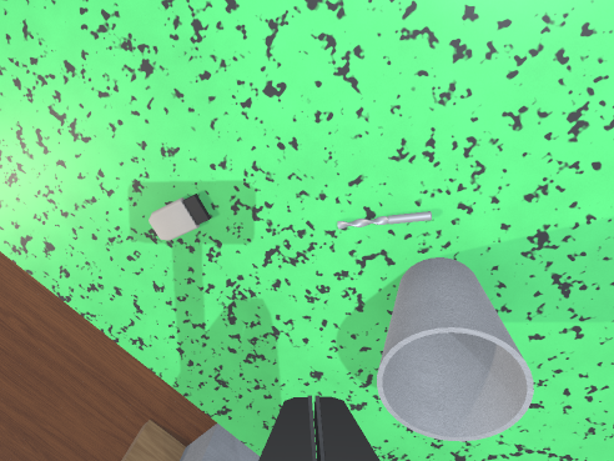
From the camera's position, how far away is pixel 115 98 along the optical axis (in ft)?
1.03

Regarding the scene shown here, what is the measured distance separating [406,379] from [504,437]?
0.499 ft

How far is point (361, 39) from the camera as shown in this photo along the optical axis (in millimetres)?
276

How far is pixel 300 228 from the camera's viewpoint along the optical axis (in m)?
0.33

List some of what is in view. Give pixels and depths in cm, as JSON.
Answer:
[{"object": "cup", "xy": [451, 365], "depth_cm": 30.4}, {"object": "plug", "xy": [179, 218], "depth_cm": 33.7}]

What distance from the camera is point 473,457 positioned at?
1.285ft

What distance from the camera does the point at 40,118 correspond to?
331 millimetres

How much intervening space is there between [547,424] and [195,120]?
34.6 cm

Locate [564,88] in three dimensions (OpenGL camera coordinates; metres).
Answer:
(0.141, 0.078, -0.270)

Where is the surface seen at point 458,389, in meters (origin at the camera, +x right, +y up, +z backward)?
(0.092, -0.097, -0.287)

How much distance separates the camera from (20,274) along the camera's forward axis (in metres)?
1.34

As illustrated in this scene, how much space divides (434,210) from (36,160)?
29.7cm

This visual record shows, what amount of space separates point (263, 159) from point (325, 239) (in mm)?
71

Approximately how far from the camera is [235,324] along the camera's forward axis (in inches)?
14.88

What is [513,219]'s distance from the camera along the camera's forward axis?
0.30m
